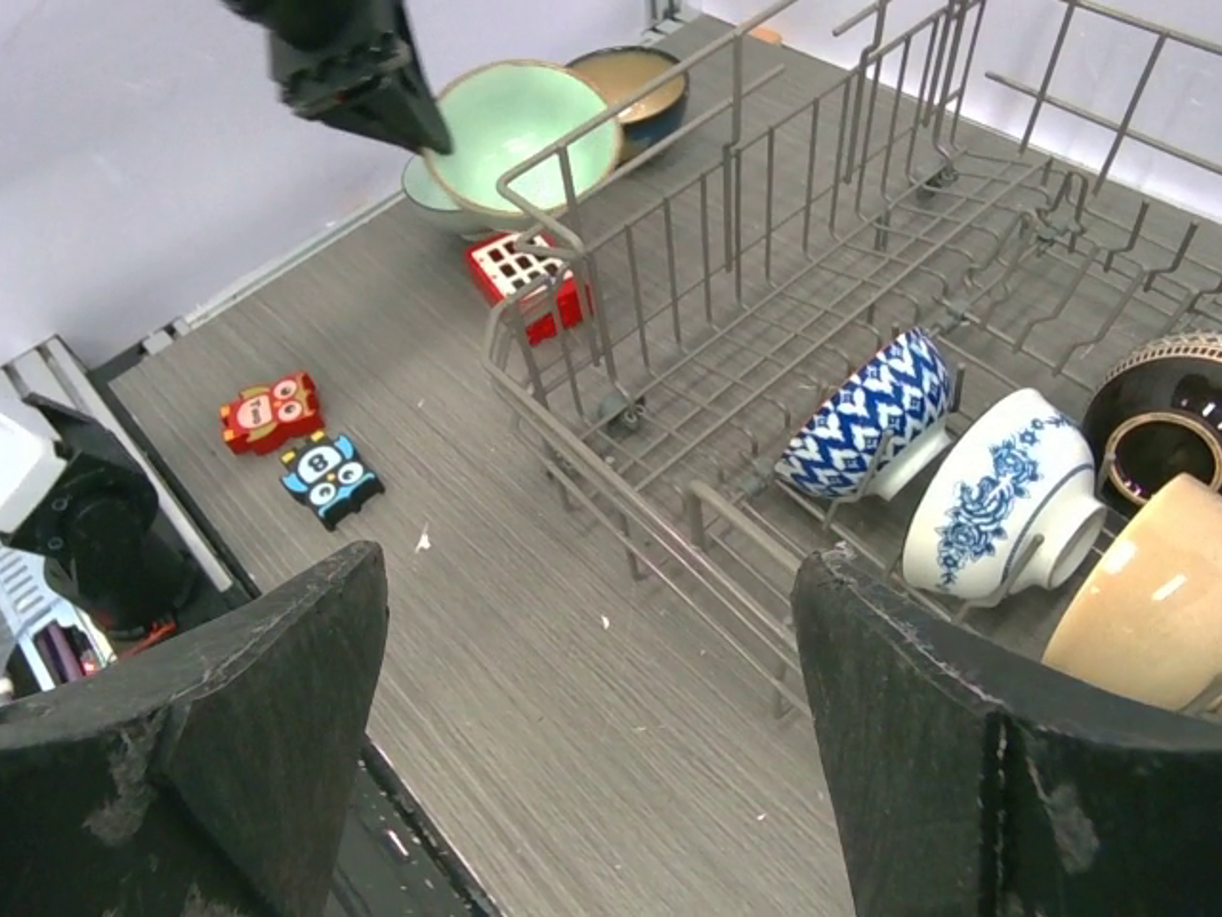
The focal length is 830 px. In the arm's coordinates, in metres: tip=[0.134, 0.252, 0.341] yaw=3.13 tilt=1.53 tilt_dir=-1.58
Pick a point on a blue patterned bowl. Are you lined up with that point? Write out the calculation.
Blue patterned bowl: at (867, 415)
Where the gripper would land if lowered straight down: (686, 904)
Offset right in the picture ≈ 0.112 m
Offset up in the picture ≈ 0.201 m
Picture right, in the arm's axes = (cos(yaw), sin(yaw)) = (cos(3.13), sin(3.13)) = (-1.000, 0.012)
Picture up, in the arm's axes = (-sin(yaw), cos(yaw)) = (-0.012, -1.000)
Move = offset right × picture right + offset up × picture up = 0.112 × (-1.000, 0.012) + 0.201 × (-0.012, -1.000) = (-0.114, -0.200) m
Target = tip + move = (0.134, 0.252) + (-0.114, -0.200) = (0.020, 0.052) m
Distance to move = √((-0.114)² + (-0.200)²) = 0.230 m
Lined up (within 0.02 m)? 0.230 ≥ 0.02, so no
